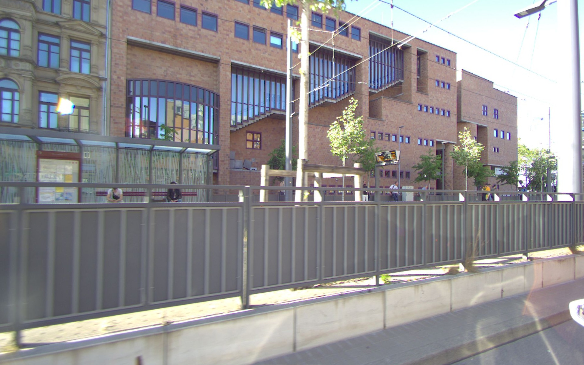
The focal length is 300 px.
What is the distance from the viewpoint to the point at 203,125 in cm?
2775

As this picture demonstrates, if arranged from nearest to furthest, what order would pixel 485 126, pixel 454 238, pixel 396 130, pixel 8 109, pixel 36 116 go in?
pixel 454 238 < pixel 8 109 < pixel 36 116 < pixel 396 130 < pixel 485 126

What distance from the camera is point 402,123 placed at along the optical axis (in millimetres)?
38760

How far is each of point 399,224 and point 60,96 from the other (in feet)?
85.5

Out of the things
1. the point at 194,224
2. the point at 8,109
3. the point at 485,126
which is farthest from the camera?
the point at 485,126

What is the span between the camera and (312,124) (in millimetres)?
31973

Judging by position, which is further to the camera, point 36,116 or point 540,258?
point 36,116

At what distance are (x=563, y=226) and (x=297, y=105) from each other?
4965 mm

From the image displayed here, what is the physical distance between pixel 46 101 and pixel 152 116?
805 cm

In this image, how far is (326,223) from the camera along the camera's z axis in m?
2.80

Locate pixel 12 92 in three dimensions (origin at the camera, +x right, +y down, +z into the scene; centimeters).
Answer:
(-1836, -577, 1955)

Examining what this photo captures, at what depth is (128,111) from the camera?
27.0 m

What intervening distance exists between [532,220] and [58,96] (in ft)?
88.8

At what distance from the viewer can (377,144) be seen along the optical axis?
36.5m

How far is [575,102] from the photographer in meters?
5.59

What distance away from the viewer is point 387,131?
3740 centimetres

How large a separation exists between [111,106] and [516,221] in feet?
86.0

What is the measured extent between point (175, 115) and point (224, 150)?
6.39m

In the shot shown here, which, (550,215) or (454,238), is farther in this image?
(550,215)

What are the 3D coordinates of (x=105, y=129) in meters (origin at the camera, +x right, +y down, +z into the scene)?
(-14.36, -4.02, 22.79)

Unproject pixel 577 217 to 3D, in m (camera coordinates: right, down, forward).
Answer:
(4.66, 0.52, 4.92)

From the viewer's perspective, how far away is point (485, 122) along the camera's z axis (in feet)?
179

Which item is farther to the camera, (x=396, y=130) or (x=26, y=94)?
(x=396, y=130)
